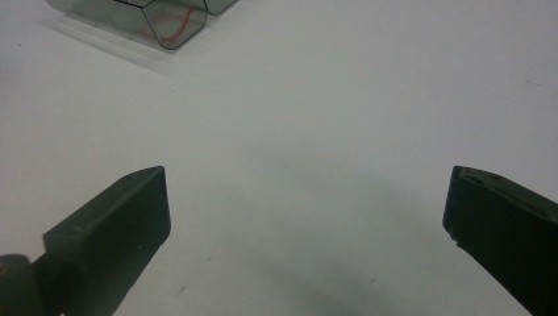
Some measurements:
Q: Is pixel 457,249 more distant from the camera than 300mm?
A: no
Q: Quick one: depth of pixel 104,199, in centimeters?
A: around 6.9cm
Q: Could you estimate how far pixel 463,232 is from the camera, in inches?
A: around 3.2in
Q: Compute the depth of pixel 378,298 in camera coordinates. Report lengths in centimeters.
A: around 12.7cm
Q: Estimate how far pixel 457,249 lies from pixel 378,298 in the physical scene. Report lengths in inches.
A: around 1.8in
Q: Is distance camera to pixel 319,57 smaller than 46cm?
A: yes
